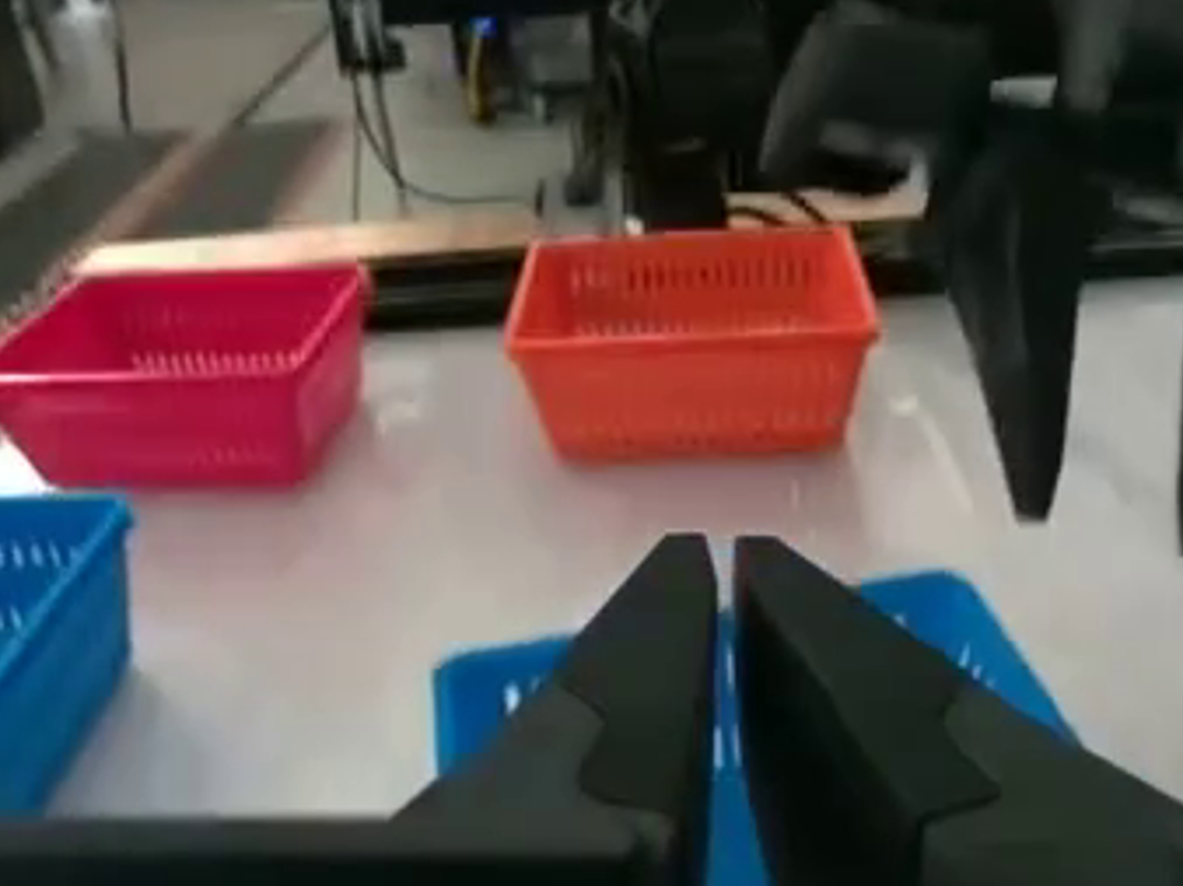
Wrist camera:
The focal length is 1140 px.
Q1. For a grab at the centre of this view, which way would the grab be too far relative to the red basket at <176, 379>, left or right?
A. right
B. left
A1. A

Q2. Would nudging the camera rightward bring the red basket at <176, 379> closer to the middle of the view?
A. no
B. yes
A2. A

